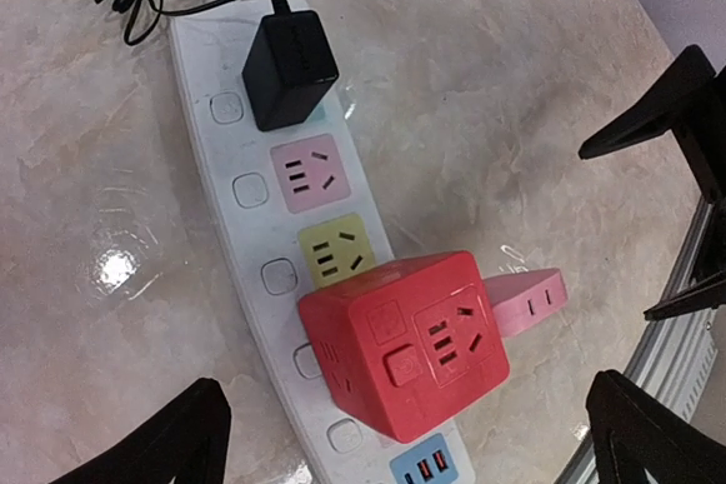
Q: A person stands in front of the camera, facing it. Which of their hands, left or right, is nearer to the red plug at column 526, row 297?
A: Left
Q: If a plan requires the red plug at column 526, row 297 to be right of the gripper in the camera view, is that requirement met?
A: Yes
Q: Suppose a gust pushed the red cube adapter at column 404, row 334 rightward in the camera's view. Would that bring it nearer to the black plug at column 290, row 71 side to side?
A: No
Q: If the red cube adapter were pushed sideways until it fit snugly against the black plug at column 290, row 71, which way would it travel in the photo, right or left?
A: Left
